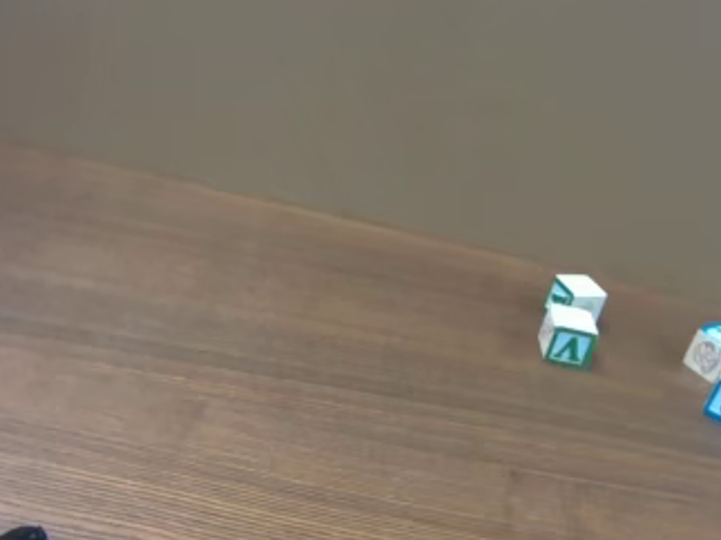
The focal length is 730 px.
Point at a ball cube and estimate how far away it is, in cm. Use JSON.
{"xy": [570, 326], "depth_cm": 48.6}
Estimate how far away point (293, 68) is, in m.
0.572
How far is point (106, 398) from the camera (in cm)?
36.6
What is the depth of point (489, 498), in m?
0.366
